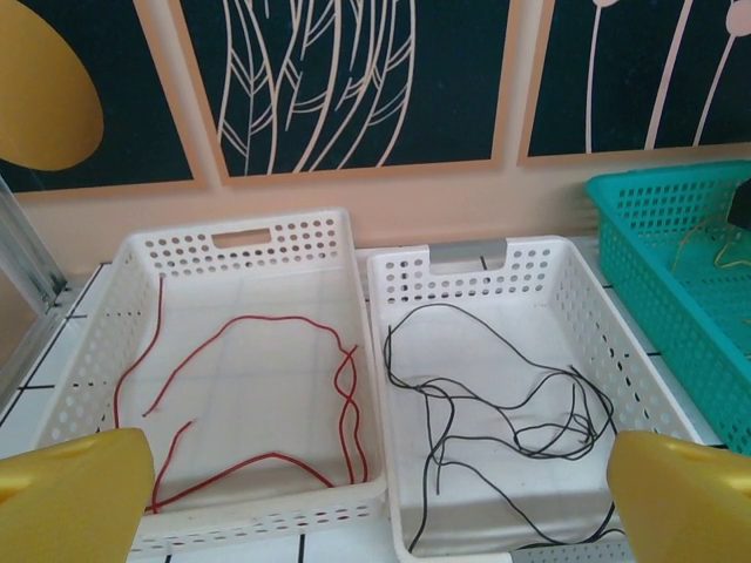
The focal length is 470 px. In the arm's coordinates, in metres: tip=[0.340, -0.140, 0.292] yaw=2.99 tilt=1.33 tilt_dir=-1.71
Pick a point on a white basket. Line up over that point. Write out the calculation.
White basket: at (259, 393)
Where the gripper would land: below the picture
Error right in the picture ≈ -0.121 m
Error up in the picture ≈ 0.221 m
Picture right, in the arm's axes = (cos(yaw), sin(yaw)) = (cos(2.99), sin(2.99)) = (-0.989, 0.151)
Picture up, in the arm's axes = (-sin(yaw), cos(yaw)) = (-0.151, -0.989)
Move = error right · picture right + error up · picture up = -0.121 · (-0.989, 0.151) + 0.221 · (-0.151, -0.989) = (0.086, -0.237) m
New position = tip + move = (0.340, -0.140) + (0.086, -0.237) = (0.426, -0.377) m
Distance to move = √(0.086² + (-0.237)²) = 0.252 m
Lined up to begin with (within 0.02 m)? 0.252 ≥ 0.02, so no
